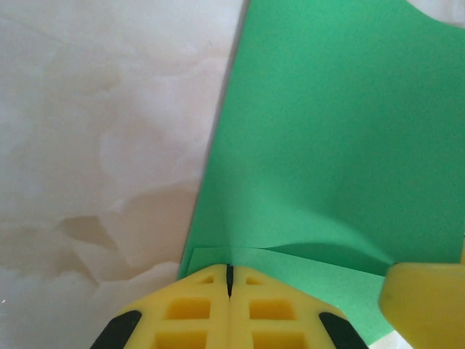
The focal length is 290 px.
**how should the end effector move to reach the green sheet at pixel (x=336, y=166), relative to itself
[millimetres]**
Should be 39 millimeters right, 29 millimeters up and 27 millimeters forward.

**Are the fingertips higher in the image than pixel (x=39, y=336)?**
Yes.

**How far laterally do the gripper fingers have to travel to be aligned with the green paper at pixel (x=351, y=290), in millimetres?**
Just about 51 millimeters right.

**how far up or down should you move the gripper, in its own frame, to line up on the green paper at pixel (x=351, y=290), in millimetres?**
Nudge it 24 millimeters down.

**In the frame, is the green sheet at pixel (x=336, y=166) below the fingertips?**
No.

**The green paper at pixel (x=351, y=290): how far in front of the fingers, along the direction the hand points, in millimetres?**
The green paper at pixel (x=351, y=290) is 18 millimeters ahead.

